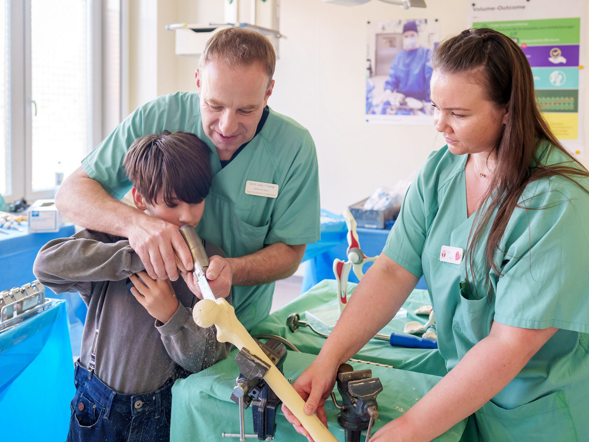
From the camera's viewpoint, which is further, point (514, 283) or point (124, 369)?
point (124, 369)

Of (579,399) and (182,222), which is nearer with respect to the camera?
(579,399)

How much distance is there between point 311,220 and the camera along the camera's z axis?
1.57 metres

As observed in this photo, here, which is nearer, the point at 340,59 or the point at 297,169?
the point at 297,169

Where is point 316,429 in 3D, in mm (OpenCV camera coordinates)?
(41, 381, 1001)

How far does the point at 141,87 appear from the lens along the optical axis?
14.9ft

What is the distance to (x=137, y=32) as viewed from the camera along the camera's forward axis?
446cm

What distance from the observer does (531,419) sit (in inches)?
41.5

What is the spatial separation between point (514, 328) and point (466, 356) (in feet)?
0.35

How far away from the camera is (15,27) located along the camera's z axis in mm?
3453

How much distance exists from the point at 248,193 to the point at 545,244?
80 centimetres

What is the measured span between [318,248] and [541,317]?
2268 millimetres

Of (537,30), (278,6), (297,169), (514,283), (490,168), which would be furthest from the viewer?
(537,30)

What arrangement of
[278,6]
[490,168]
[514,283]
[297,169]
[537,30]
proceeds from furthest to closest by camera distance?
1. [537,30]
2. [278,6]
3. [297,169]
4. [490,168]
5. [514,283]

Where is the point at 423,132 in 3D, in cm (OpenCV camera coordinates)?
(103, -70, 434)

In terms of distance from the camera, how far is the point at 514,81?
1044 millimetres

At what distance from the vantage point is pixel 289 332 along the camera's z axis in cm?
162

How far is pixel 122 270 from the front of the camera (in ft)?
4.07

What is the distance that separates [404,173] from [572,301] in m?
3.54

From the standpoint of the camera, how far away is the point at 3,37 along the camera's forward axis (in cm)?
342

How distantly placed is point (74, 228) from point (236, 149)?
6.37ft

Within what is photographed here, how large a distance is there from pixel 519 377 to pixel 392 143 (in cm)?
351

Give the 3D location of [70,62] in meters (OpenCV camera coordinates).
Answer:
(-1.62, -1.15, 4.04)
